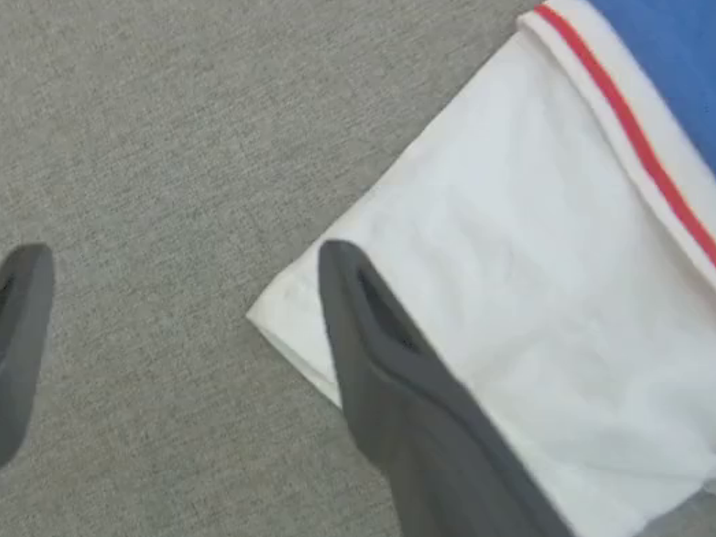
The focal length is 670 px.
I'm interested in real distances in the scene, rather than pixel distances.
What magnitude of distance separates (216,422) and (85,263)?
0.219 ft

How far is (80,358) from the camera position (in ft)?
0.667

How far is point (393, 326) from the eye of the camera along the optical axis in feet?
0.310

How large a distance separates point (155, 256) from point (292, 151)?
0.185ft

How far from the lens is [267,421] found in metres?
0.206

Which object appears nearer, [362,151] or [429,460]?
[429,460]

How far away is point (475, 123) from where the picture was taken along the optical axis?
22.0cm

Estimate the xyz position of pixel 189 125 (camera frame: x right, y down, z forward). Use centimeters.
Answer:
(-5.5, -4.8, 21.7)

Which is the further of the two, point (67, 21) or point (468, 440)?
point (67, 21)

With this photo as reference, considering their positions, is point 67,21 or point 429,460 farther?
point 67,21

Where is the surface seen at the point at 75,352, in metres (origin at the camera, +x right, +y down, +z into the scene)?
(-0.089, 0.028, 0.204)

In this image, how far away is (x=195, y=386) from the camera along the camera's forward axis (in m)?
0.205

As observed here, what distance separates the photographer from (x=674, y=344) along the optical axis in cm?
21.0

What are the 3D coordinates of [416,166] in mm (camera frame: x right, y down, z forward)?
(17, -32, 217)

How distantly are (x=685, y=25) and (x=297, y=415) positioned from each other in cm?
16.2

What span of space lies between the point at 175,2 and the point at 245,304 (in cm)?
11.2

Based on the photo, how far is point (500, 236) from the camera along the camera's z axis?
0.707 feet

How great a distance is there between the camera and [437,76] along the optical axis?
0.738 ft

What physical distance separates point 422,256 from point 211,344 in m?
0.069

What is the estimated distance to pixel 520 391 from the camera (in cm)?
20.8

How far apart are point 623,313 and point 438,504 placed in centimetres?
14.9
